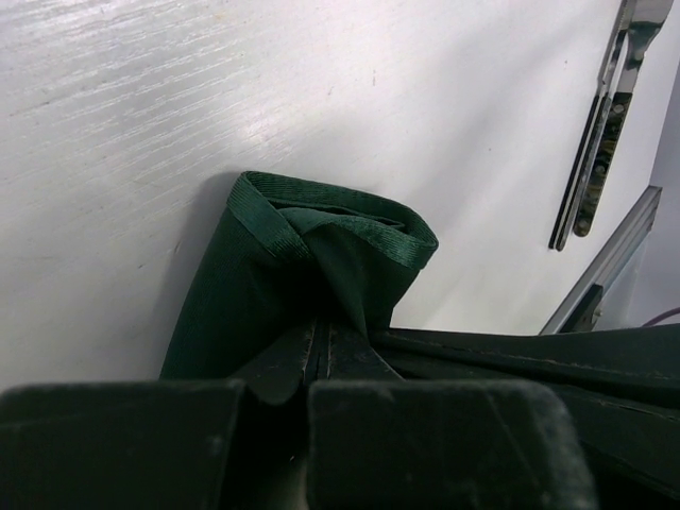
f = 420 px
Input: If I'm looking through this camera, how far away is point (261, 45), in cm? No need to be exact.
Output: 11 cm
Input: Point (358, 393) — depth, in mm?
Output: 33 mm
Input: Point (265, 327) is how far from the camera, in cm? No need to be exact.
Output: 12 cm
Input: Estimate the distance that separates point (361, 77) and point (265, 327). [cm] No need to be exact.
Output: 9 cm
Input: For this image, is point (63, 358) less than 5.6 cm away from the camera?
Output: no
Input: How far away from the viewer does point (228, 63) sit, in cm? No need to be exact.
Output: 11 cm
